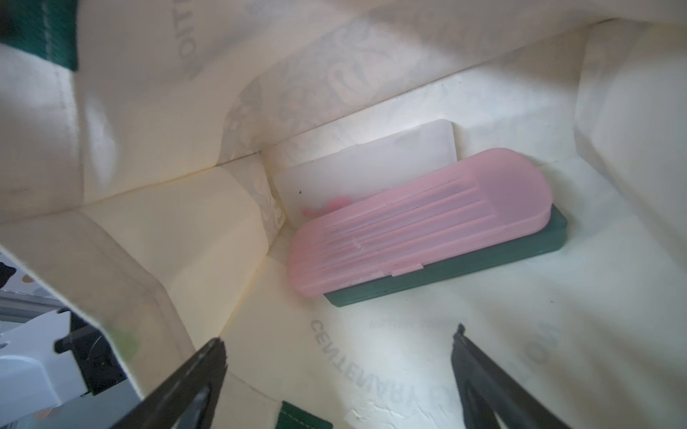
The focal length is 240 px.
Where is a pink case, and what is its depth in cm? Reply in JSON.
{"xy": [480, 203], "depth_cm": 19.5}
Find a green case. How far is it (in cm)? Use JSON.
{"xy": [545, 242], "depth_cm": 17.8}
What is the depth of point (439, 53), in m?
0.190
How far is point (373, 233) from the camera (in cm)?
22.8
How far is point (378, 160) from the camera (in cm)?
25.9
